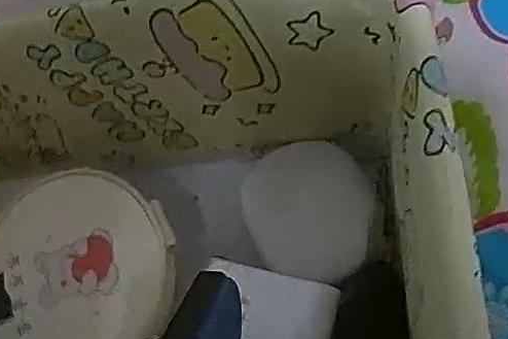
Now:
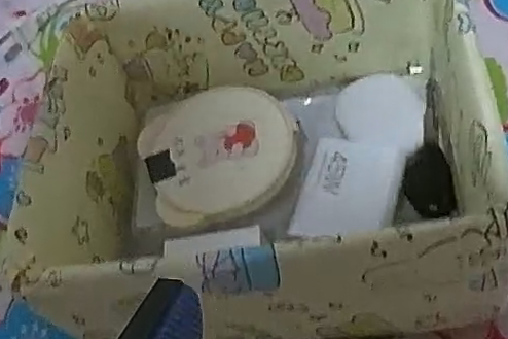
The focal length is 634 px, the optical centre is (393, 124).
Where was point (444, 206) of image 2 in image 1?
out of view
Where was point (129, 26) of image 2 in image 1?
out of view
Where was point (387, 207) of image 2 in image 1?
out of view
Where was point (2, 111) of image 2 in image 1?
out of view
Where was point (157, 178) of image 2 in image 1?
out of view
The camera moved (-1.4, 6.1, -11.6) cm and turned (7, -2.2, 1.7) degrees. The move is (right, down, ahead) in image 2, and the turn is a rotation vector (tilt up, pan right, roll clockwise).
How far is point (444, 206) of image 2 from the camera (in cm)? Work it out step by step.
Match in image 1: out of view, so can't triangulate
Estimated depth ~ 30.0 cm
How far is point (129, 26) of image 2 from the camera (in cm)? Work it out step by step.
Match in image 1: out of view, so can't triangulate
Estimated depth ~ 30.0 cm
